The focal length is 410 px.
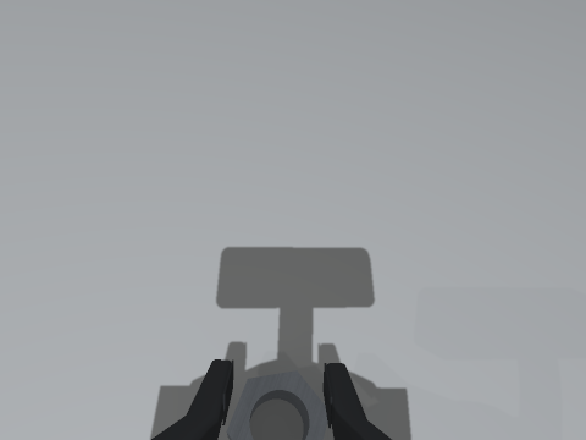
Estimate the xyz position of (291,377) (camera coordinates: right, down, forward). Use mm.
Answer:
(-1, 58, 154)

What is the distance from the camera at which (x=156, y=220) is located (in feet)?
0.672

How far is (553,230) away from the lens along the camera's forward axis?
0.227 m

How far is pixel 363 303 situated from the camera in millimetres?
191

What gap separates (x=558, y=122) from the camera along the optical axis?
0.913 ft

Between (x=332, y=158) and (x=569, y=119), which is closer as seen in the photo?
(x=332, y=158)

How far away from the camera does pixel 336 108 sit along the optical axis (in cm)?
26.4

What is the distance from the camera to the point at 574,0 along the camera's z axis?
14.86 inches

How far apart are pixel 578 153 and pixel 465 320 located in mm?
152

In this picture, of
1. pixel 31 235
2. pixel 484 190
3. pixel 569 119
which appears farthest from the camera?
pixel 569 119

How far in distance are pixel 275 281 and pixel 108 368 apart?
0.254 ft

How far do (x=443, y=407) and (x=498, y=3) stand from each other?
1.140 feet

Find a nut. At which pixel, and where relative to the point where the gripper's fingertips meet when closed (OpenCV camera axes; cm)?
(285, 391), offset (0.2, 1.1, 1.4)

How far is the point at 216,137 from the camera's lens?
24.0 cm

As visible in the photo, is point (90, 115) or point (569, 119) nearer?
point (90, 115)

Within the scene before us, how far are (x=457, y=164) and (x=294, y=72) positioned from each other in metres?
0.122

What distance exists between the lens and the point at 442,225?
0.221 meters

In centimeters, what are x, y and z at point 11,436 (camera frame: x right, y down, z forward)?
(-10.1, 7.8, 14.9)
